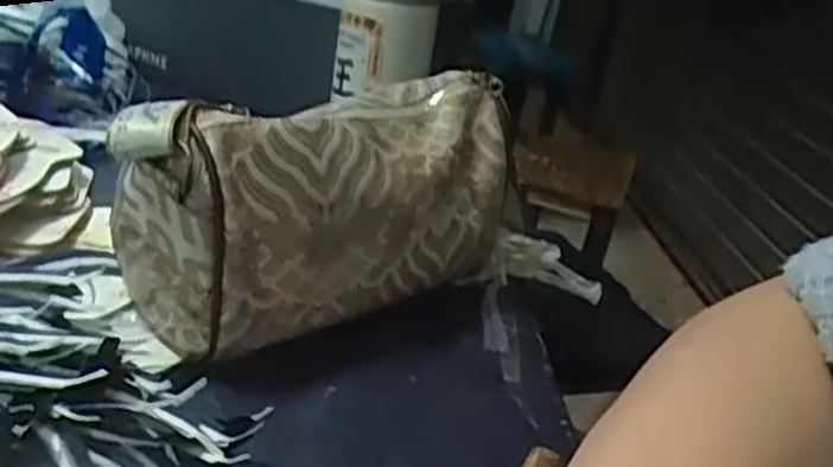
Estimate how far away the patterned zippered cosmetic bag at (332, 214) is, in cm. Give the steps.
Endpoints: (112, 239), (504, 196)
True size ~ 23.8 cm
Apparent size = sqrt((504 - 112)**2 + (239 - 196)**2) = 394 px
Focal length ~ 830 px
Depth = focal length * true size / apparent size = 830 * 23.8 / 394 = 50.1 cm
